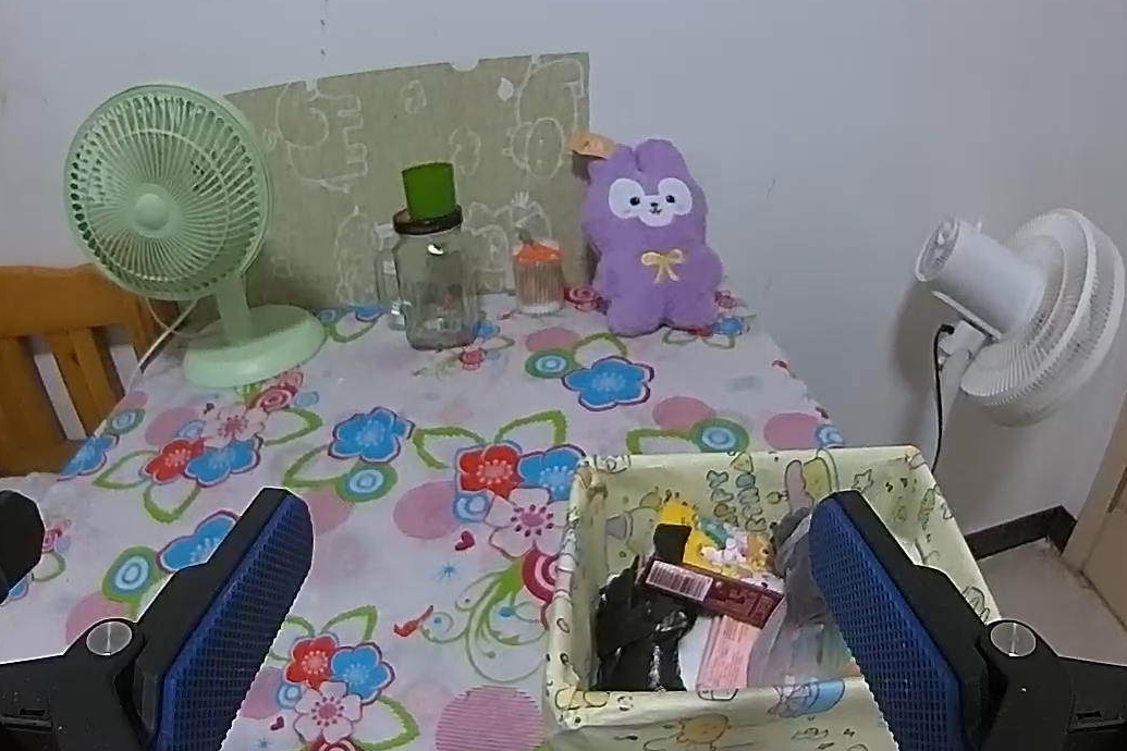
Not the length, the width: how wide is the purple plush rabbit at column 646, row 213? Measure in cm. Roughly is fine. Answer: about 12 centimetres
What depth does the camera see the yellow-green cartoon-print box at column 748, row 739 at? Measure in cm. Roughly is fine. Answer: about 23 centimetres
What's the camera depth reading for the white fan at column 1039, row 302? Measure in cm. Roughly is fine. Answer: about 66 centimetres
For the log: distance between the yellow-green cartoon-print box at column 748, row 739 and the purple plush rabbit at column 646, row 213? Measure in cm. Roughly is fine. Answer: about 55 centimetres
